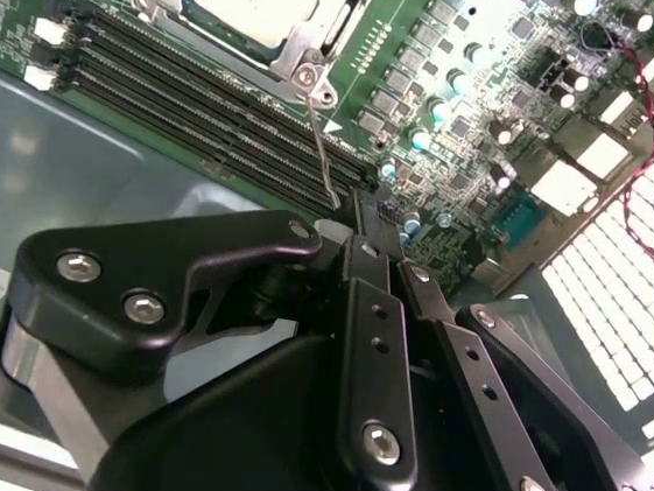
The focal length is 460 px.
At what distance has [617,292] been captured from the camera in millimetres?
163

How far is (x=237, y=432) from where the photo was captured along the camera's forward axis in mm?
64

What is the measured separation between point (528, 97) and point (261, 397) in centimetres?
18.4

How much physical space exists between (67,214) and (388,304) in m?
0.197

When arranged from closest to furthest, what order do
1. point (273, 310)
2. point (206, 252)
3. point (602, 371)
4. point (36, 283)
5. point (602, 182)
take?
point (36, 283), point (206, 252), point (273, 310), point (602, 371), point (602, 182)

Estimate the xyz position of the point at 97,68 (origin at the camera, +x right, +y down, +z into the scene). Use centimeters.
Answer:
(-9.8, -7.6, 19.7)

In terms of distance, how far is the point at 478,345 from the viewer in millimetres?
99

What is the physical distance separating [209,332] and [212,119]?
0.134 meters

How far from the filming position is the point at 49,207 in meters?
0.230

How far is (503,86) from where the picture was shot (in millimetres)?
197

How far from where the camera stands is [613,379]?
0.490 ft

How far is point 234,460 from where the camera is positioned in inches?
2.37

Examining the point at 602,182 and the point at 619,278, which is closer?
the point at 619,278

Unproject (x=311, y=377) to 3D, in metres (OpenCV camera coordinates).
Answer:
(-0.003, 0.023, 0.079)

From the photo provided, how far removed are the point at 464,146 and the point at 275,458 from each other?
7.15 inches

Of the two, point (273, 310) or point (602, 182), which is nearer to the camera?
point (273, 310)

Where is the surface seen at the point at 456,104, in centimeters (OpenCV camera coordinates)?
(5.7, -6.2, 20.1)

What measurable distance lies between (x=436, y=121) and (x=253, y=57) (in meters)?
0.084

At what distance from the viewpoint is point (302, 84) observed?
19.5 centimetres

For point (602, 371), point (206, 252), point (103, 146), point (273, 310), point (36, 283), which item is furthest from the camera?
point (103, 146)

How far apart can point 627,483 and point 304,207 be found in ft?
0.576

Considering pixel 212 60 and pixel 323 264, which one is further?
pixel 212 60

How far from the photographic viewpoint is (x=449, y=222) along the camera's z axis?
0.757 ft
